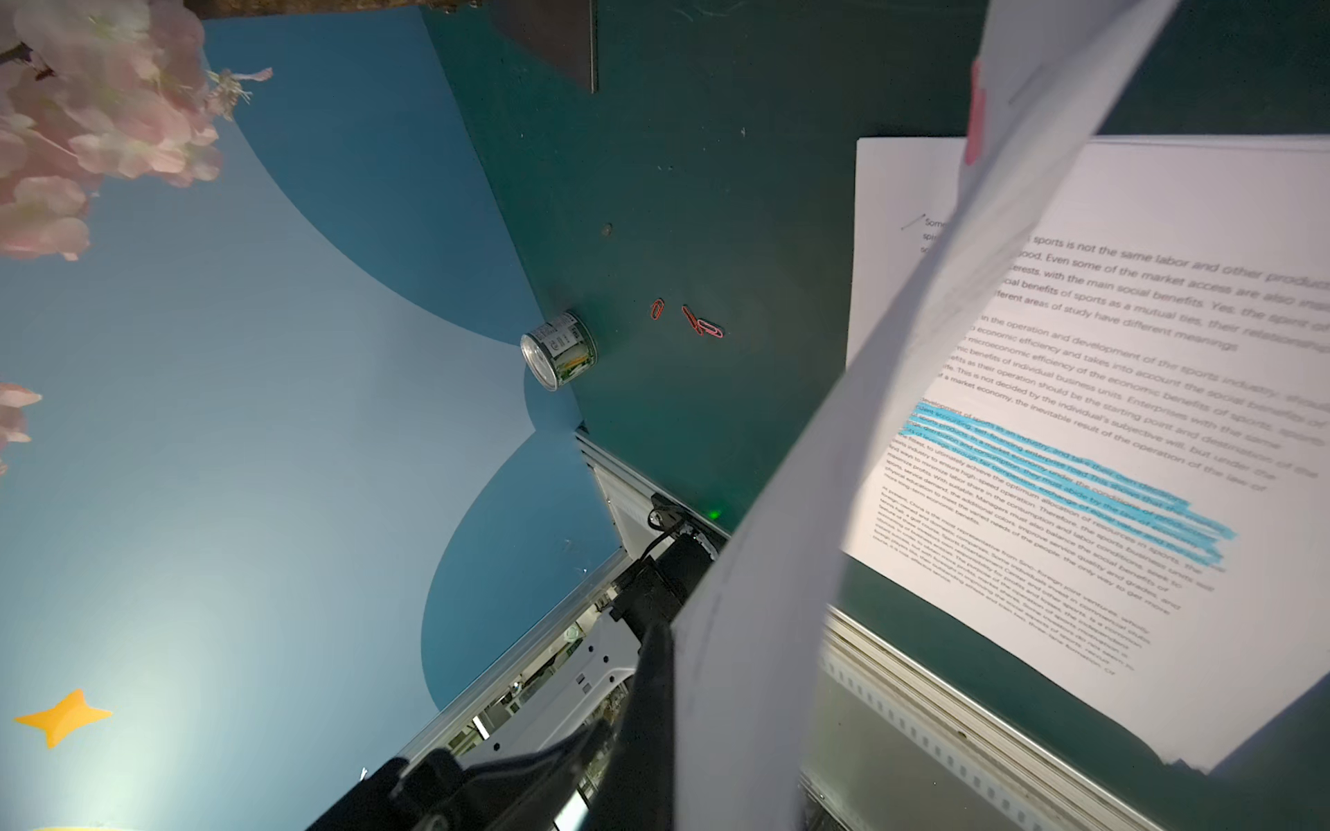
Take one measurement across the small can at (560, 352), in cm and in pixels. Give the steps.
Actual span ≈ 7.1 cm
Edges: (544, 323), (574, 377)
Span in pixels = √((574 − 544)² + (377 − 323)²) = 62 px
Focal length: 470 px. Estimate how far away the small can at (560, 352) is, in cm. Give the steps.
Distance from the camera = focal length × actual span / span in pixels = 470 × 7.1 / 62 = 53.8 cm
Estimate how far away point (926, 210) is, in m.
0.220
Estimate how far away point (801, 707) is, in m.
0.074
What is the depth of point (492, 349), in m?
0.693
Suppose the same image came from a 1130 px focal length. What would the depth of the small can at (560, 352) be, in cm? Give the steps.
Distance from the camera = focal length × actual span / span in pixels = 1130 × 7.1 / 62 = 129.4 cm
